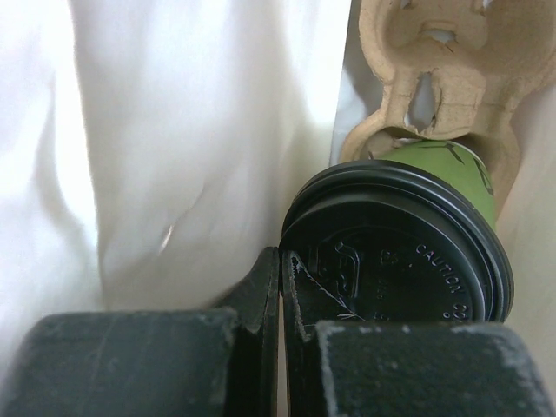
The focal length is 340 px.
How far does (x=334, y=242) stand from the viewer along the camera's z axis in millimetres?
134

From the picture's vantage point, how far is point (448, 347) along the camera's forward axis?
0.105ft

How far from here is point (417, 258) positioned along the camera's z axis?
0.409ft

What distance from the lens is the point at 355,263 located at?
0.135m

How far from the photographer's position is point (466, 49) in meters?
0.214

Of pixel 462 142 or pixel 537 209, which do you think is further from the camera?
pixel 537 209

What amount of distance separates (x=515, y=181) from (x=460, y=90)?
86mm

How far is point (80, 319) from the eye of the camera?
0.034 meters

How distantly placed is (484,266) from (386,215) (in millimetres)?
39

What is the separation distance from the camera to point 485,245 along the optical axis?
0.120 metres

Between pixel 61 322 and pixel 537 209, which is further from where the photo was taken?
pixel 537 209

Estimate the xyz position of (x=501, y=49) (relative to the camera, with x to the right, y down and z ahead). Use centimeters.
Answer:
(13.7, -10.4, 21.4)

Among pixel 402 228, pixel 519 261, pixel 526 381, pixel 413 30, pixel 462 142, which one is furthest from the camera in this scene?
pixel 519 261

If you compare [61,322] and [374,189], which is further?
[374,189]

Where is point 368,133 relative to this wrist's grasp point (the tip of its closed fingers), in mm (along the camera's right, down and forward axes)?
(61, -75, 92)

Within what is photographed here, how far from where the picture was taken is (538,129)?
0.778ft

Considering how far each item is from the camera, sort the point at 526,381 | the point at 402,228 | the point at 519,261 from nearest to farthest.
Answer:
the point at 526,381 → the point at 402,228 → the point at 519,261

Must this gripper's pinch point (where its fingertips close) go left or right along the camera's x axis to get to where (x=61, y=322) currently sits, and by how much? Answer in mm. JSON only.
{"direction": "left", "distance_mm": 21}

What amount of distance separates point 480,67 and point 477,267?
0.162m

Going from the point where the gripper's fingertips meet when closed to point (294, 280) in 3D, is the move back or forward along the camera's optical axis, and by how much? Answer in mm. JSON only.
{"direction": "back", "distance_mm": 46}

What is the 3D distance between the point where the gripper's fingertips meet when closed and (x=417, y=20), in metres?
0.170

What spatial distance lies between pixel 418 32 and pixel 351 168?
0.446ft

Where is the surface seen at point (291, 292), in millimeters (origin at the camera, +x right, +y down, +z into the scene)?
(2, 21, 93)

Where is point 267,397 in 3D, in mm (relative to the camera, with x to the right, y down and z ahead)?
(-3, 36, 66)

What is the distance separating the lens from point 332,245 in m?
0.134

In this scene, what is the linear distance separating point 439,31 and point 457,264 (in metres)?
0.163

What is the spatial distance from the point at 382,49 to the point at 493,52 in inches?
2.77
